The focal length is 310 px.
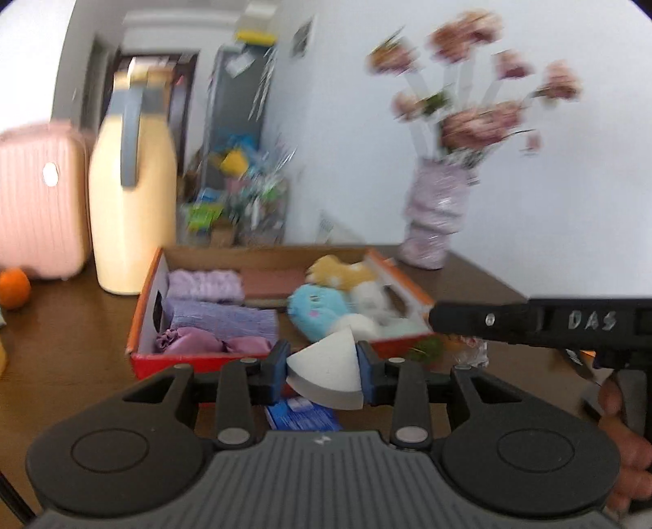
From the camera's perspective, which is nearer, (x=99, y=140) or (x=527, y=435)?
(x=527, y=435)

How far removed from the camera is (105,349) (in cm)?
27.5

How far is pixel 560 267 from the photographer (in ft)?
1.772

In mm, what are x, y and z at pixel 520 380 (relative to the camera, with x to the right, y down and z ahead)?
(276, 153, 342)

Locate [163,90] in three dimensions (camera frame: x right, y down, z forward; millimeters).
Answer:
(-225, -252, 325)

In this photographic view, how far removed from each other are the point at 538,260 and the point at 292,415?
2.184 feet

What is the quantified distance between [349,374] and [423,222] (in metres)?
0.559

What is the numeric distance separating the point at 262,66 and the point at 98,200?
2.881 meters

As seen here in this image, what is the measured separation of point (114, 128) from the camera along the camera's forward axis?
28.7cm

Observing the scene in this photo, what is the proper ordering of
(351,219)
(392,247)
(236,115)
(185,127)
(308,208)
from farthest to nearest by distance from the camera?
(185,127) → (236,115) → (308,208) → (351,219) → (392,247)

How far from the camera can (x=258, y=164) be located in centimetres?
225.8

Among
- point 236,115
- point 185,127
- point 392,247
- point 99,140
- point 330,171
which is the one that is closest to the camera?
point 99,140

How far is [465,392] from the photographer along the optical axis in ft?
0.233

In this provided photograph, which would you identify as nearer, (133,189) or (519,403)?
(519,403)

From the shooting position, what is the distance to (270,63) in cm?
244.1

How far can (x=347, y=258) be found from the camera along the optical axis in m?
0.486

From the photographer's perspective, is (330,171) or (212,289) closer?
(212,289)

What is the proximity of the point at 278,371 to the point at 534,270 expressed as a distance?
0.728m

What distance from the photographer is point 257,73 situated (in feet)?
8.093

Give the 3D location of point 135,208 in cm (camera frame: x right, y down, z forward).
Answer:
(-24.5, -8.1, 33.4)

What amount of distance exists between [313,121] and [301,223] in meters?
0.654

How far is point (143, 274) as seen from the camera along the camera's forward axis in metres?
0.373

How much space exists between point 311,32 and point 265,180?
3.780 feet
